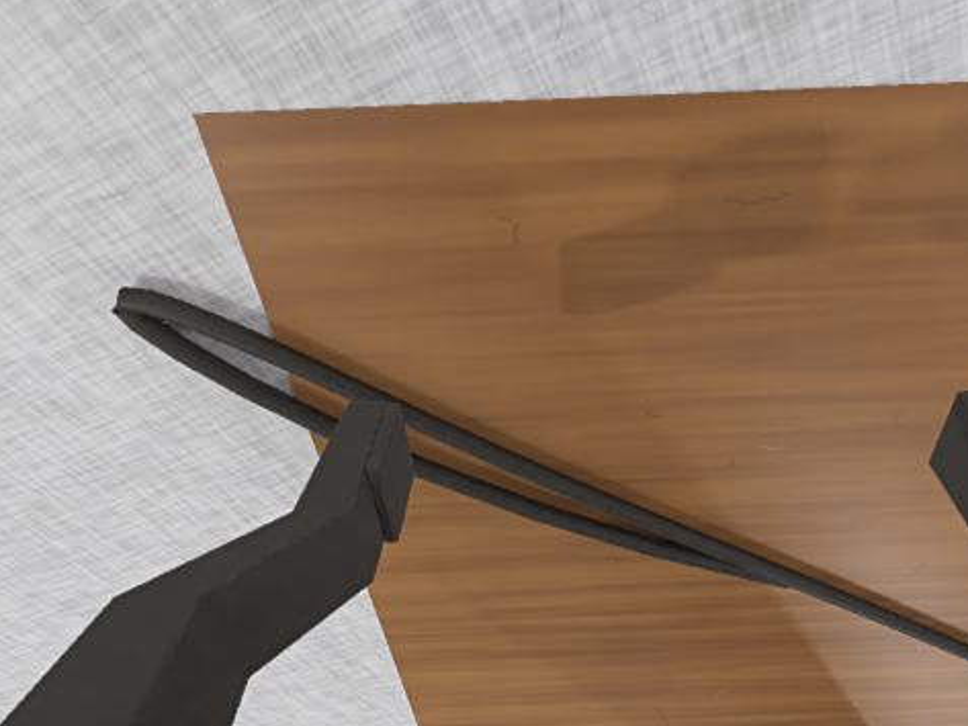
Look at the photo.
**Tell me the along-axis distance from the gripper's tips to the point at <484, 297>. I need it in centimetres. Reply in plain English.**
Along where the gripper points, the separation between its tips and the point at <484, 297> is 3.5 centimetres.

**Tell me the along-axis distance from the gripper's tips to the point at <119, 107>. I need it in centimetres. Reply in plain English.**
Along where the gripper points, the separation between its tips and the point at <119, 107> is 3.5 centimetres.

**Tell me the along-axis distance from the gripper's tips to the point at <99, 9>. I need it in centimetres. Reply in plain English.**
Along where the gripper points, the separation between its tips and the point at <99, 9> is 3.5 centimetres.

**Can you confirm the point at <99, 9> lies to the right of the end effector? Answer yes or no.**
no

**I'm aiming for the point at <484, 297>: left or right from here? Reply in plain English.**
With respect to the fingers, the point at <484, 297> is located on the left.

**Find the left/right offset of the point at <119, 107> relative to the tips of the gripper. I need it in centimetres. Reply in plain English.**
The left/right gap between the gripper fingers and the point at <119, 107> measures 10.5 centimetres to the left.

